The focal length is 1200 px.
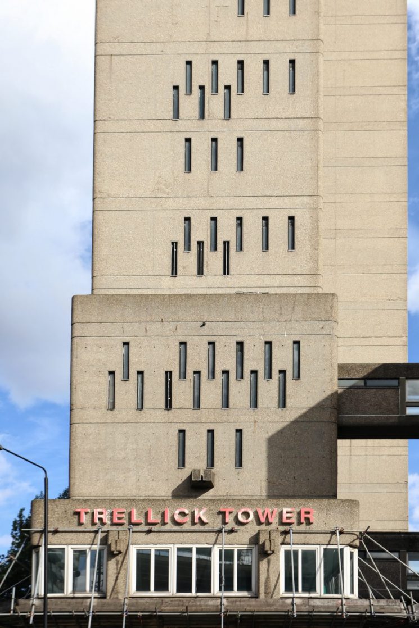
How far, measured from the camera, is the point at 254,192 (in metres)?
61.9

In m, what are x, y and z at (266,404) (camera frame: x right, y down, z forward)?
(2.72, 4.33, 57.75)

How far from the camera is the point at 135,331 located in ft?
193

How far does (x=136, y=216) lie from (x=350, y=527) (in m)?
19.7

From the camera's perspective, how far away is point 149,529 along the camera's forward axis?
52594 mm

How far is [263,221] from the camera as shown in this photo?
202 ft

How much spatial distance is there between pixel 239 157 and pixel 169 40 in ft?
24.1

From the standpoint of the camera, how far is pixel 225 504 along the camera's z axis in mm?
53094

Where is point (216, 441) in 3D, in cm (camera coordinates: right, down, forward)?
(32, 607, 5709)

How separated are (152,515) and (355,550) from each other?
9.05 m

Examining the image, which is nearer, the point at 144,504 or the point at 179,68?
the point at 144,504

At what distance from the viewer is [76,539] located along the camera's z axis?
52781 mm

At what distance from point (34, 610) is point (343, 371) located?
19671 millimetres

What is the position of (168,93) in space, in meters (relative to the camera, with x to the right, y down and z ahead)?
(-2.15, -11.54, 62.97)

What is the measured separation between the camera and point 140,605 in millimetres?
50938

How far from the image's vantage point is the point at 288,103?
62.8 m

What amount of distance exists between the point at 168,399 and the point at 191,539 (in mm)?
8023

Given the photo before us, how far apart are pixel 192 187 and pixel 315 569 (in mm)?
21075

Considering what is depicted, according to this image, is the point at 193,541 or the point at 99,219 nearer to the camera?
the point at 193,541

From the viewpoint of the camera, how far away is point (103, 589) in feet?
170
